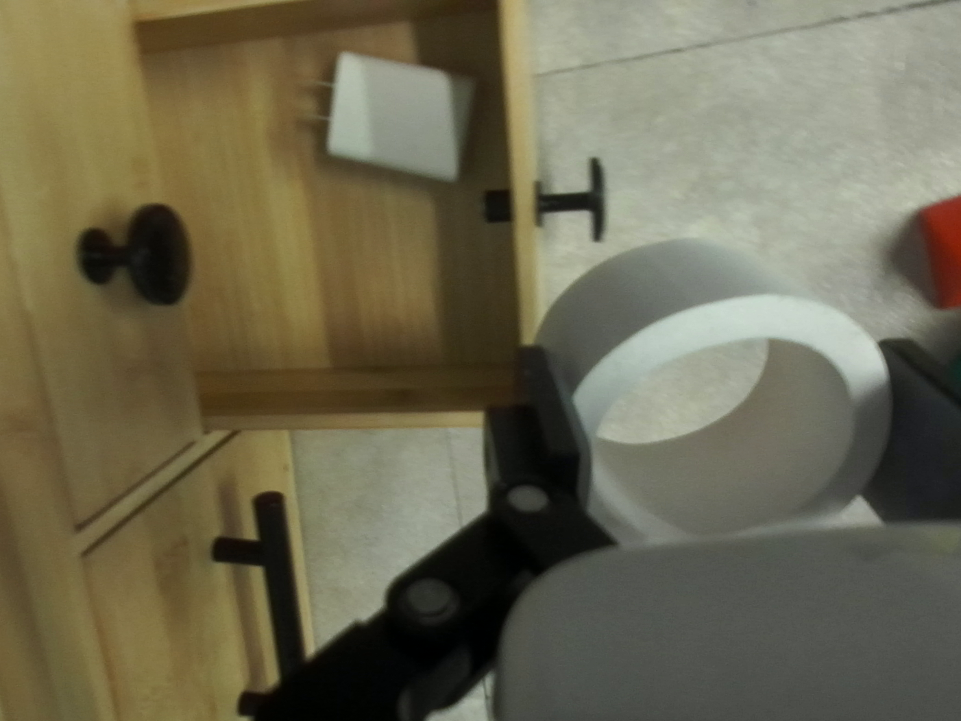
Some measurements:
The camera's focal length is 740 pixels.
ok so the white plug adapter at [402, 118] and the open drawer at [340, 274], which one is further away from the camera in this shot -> The farther one is the open drawer.
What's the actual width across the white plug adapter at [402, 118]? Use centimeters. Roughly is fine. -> About 5 centimetres, judging by the image.
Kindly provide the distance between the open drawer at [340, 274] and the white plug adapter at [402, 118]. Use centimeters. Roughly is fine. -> Looks like 8 centimetres.
